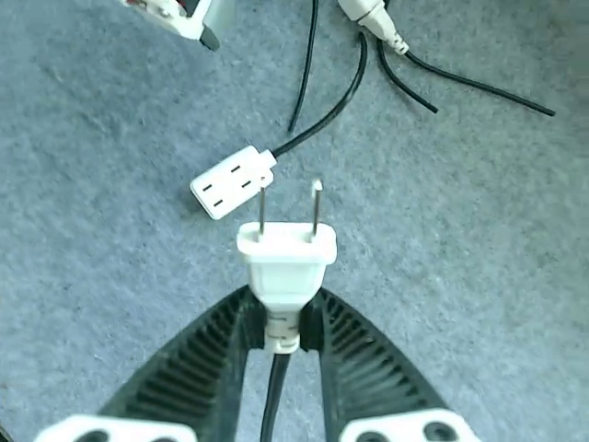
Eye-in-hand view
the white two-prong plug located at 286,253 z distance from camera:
11 centimeters
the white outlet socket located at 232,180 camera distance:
27 centimeters
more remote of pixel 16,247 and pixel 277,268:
Pixel 16,247
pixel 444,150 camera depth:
31 centimeters
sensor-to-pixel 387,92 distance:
30 centimeters
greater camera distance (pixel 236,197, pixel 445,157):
Pixel 445,157
